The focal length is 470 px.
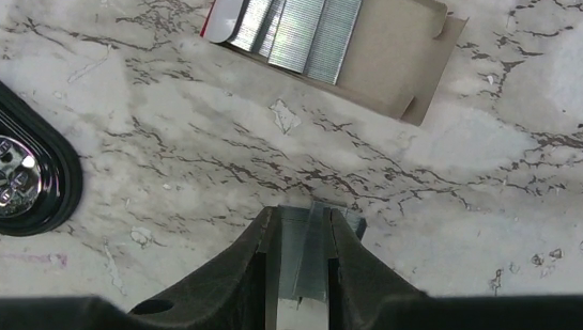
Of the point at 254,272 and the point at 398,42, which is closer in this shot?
the point at 254,272

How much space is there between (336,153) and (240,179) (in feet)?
0.117

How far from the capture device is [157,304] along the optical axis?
7.6cm

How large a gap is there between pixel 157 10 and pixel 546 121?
0.140 metres

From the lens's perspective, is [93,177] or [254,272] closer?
[254,272]

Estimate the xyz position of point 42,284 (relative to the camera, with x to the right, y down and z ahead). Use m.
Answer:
(-0.094, 0.045, 0.180)

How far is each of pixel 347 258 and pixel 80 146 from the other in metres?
0.116

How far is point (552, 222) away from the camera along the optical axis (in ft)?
0.535

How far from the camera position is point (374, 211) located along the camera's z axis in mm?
167

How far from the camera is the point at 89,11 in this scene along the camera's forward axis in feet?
0.527

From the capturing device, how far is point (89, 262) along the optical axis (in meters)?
0.177

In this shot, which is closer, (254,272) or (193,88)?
(254,272)

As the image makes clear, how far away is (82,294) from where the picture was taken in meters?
0.181

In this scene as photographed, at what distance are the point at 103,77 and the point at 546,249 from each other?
0.560ft

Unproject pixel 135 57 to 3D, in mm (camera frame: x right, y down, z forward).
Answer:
(-54, -37, 162)

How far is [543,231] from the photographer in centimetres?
16.4

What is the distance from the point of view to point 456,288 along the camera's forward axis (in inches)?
6.69

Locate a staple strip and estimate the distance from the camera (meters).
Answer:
(302, 264), 0.168 meters
